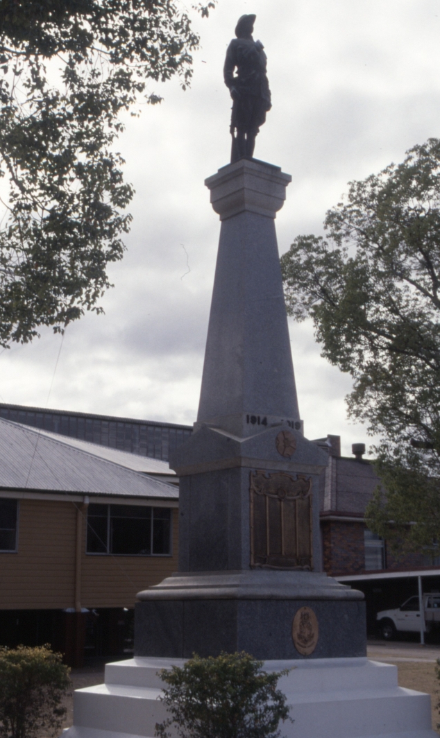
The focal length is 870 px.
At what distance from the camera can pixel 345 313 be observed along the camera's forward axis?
65.6 ft

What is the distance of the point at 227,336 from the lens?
1071cm

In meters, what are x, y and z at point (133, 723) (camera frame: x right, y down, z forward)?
(-0.88, 3.63, 8.88)

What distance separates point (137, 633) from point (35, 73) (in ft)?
22.1

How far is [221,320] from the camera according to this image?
10.9 metres

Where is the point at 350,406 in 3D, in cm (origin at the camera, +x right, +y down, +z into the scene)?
(307, 88, 2067)

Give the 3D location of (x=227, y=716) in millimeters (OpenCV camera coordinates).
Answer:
(57, 2736, 6831)

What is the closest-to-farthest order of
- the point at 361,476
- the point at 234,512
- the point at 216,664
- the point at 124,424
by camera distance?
the point at 216,664
the point at 234,512
the point at 361,476
the point at 124,424

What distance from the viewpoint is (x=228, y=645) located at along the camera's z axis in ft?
29.5

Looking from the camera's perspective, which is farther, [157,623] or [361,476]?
[361,476]

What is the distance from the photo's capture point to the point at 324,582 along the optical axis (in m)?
10.0

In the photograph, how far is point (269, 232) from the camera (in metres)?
11.2

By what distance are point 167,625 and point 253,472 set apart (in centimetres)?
200

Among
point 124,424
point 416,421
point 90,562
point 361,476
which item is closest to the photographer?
point 416,421

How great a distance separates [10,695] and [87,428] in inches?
1339

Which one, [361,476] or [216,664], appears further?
[361,476]

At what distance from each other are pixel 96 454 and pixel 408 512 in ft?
36.6

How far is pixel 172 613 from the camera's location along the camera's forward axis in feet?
32.2

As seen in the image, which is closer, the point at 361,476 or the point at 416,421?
the point at 416,421

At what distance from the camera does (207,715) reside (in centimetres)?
689

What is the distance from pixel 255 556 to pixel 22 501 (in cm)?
1408

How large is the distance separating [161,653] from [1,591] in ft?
42.5

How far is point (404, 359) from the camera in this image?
787 inches
